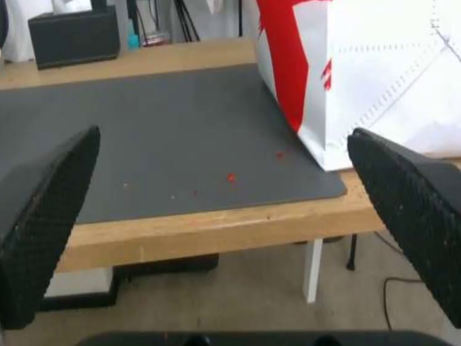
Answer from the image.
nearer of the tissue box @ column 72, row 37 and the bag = bag
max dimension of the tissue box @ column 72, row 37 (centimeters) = 21.0
